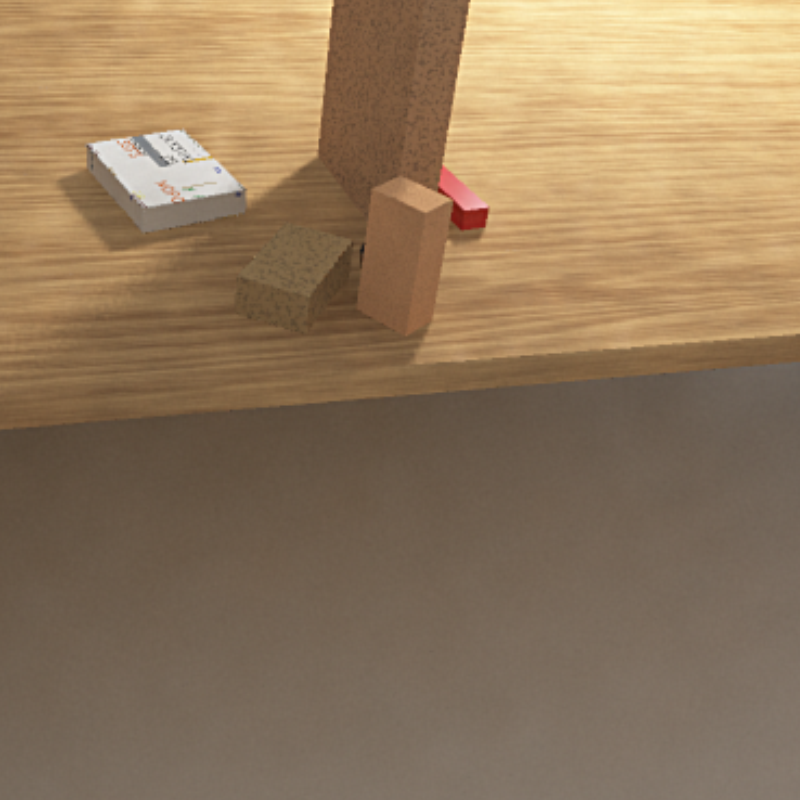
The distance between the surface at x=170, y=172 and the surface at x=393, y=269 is 28 centimeters.
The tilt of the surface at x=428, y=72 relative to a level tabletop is 90 degrees.
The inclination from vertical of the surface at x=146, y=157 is 90 degrees.
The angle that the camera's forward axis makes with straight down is 54 degrees.
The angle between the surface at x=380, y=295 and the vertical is 0 degrees.
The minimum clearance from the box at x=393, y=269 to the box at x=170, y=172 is 17 centimeters.
